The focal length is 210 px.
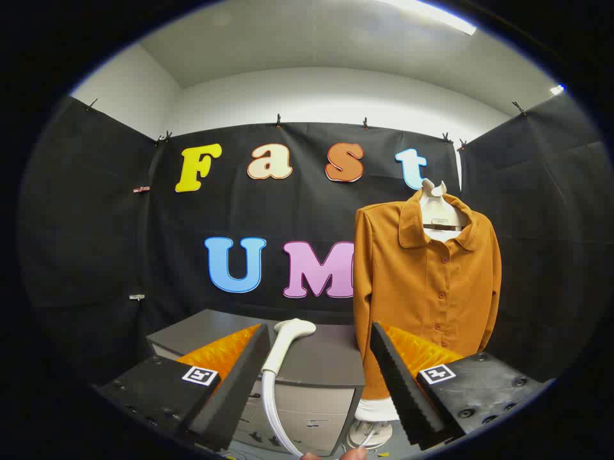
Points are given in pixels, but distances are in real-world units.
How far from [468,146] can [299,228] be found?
129.9cm

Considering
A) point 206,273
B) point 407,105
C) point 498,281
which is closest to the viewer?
point 498,281

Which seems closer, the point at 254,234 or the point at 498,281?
the point at 498,281

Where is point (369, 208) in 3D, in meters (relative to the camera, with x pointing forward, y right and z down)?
(0.515, 0.160, -0.064)

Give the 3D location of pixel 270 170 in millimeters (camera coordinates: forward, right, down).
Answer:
(1057, -197, -362)

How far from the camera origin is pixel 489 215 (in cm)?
82.7

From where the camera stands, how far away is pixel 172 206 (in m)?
1.025

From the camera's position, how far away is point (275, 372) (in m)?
0.308

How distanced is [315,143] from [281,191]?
1.225 feet

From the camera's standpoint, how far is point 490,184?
2.690 ft

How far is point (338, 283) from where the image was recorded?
1.003 meters

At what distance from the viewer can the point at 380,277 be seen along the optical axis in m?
0.454

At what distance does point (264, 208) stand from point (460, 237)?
2.850 ft

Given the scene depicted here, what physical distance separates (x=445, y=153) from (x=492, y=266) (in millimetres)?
1052

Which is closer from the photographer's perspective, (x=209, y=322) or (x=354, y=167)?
(x=209, y=322)

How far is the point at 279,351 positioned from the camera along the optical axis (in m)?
0.383

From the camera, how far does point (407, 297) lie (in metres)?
0.435

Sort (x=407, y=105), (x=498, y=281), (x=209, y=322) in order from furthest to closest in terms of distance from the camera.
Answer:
(x=407, y=105) > (x=209, y=322) > (x=498, y=281)

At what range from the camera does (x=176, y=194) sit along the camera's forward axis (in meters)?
1.032

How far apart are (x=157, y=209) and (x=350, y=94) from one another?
1.498 m

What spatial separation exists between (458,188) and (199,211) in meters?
1.575

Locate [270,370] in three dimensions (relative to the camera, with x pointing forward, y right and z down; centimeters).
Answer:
(30.5, -7.4, 30.0)

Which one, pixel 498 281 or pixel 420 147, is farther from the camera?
pixel 420 147
